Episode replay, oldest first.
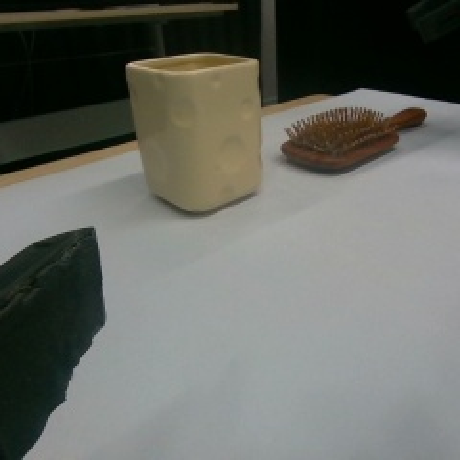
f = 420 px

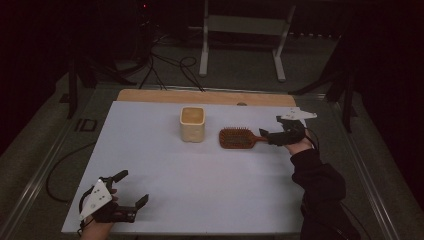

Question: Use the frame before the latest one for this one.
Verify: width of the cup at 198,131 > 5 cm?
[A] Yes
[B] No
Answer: A

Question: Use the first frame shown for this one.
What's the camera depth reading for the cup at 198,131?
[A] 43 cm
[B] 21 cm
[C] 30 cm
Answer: C

